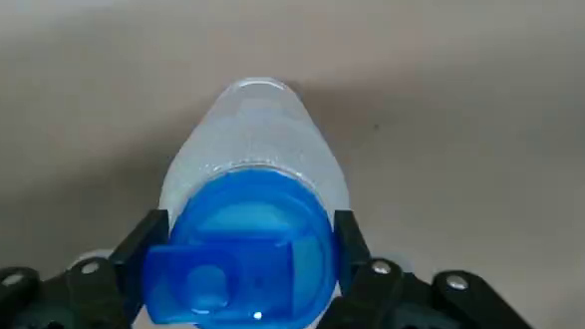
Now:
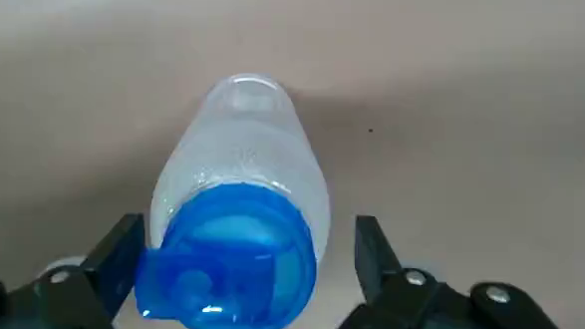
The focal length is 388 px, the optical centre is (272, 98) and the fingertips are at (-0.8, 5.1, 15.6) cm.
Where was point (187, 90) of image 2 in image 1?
[194, 88]
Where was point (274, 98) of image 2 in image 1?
[281, 94]
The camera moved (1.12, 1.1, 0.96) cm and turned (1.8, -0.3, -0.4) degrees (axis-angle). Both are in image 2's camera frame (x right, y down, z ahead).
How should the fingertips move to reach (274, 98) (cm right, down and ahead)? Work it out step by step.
In image 1: (281, 94)
Lens distortion: small
Without the rotation = (281, 94) rotated by (-1.8, 0.3, 0.4) degrees = (283, 106)
Shift in x = 283 - 274 = 9 px, too small to triangulate
Depth by eye ~ 33.2 cm
Right of the camera = (x - centre x) * depth / focal length = (274 - 272) * 33.2 / 388 = 0.2 cm
Down from the camera = (y - centre y) * depth / focal length = (98 - 98) * 33.2 / 388 = 0.0 cm
Offset = (right, down, depth) - fingertips = (0.2, 0.0, 33.2) - (-0.8, 5.1, 15.6) = (1.0, -5.1, 17.6) cm
If I closed now, would that point be between the fingertips? no
